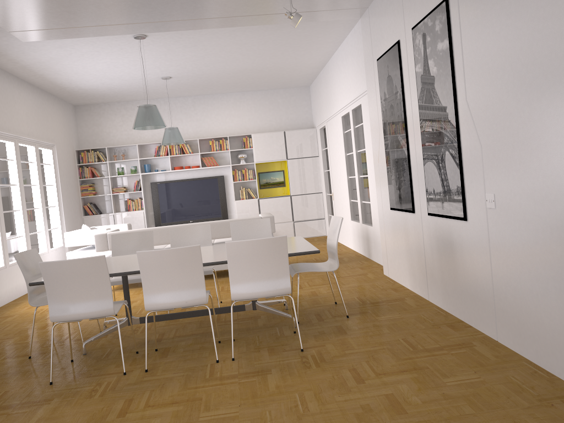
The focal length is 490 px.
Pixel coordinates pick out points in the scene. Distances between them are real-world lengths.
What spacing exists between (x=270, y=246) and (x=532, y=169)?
1.86 metres

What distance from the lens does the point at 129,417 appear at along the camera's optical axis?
2971 millimetres

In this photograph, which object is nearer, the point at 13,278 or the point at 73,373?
the point at 73,373

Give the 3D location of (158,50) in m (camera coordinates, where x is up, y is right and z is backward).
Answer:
(2.28, -1.86, -7.39)

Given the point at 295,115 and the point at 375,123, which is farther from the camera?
the point at 295,115

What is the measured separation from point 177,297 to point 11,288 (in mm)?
4669

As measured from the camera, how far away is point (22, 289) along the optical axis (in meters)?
7.49

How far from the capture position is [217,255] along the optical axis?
450cm

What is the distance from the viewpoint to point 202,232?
569 centimetres

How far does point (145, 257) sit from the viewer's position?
3642 mm

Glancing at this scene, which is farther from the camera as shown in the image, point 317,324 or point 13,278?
point 13,278

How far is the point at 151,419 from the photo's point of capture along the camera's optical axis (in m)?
2.92

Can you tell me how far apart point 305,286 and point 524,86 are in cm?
382

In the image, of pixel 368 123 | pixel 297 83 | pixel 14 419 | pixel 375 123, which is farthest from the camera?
pixel 297 83

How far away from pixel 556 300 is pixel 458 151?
56.7 inches

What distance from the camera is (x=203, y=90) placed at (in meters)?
10.7

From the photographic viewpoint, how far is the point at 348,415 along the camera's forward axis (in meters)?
2.73

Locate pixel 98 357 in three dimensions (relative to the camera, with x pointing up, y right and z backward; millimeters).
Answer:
(-1334, -1561, -4162)

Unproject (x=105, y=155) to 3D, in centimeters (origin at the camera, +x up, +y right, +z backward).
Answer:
(104, -398, -1100)

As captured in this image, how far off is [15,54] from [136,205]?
456cm

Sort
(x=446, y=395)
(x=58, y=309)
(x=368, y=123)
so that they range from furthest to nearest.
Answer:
(x=368, y=123) > (x=58, y=309) > (x=446, y=395)

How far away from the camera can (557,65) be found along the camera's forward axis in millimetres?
2671

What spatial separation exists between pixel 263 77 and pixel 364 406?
8.17 meters
